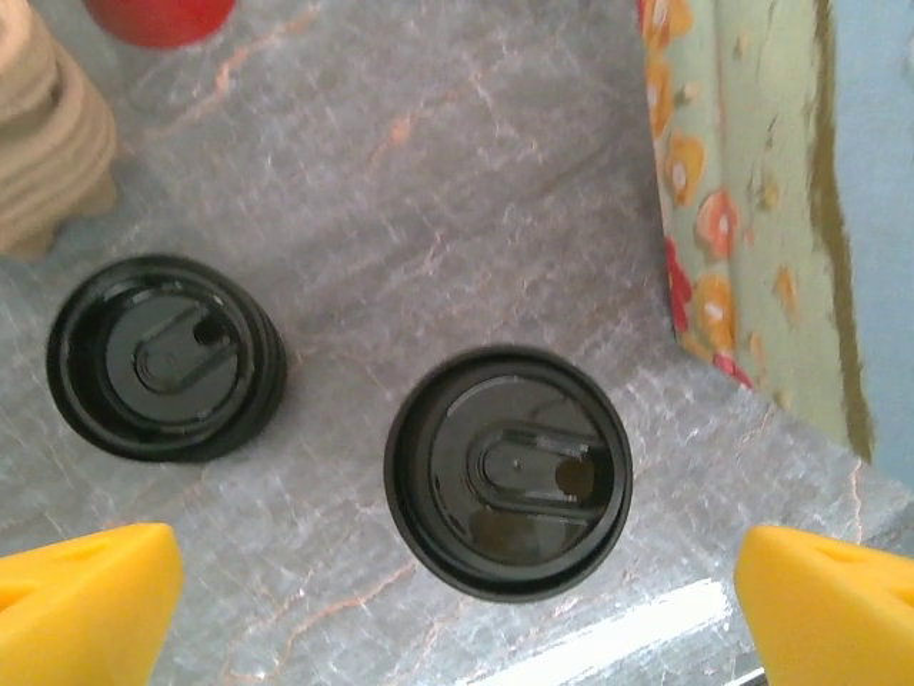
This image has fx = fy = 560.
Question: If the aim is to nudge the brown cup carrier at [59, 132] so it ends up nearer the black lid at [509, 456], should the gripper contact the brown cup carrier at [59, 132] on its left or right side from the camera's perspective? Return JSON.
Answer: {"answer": "left"}

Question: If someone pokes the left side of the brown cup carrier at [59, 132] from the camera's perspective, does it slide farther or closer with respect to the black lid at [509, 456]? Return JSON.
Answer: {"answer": "closer"}

